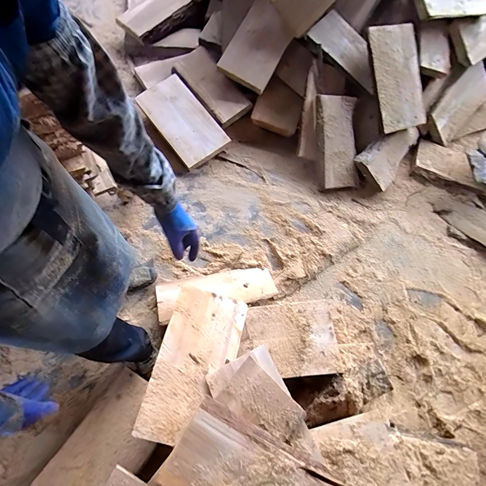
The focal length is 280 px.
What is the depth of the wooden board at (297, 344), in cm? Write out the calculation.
Endpoints: (237, 354), (339, 354)
Real span ≈ 40.2 cm
Apparent span = 339 - 237 = 102 px
Distance = focal length · real span / apparent span = 280 · 40.2 / 102 = 110.4 cm
